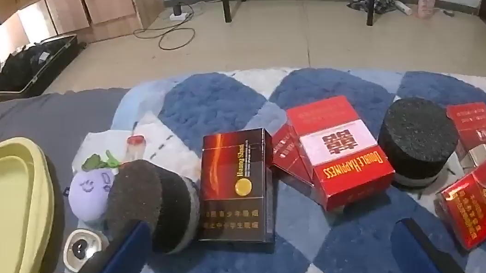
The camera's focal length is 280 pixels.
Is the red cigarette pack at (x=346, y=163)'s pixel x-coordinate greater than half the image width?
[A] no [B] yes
B
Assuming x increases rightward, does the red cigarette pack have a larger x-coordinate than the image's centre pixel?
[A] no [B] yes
B
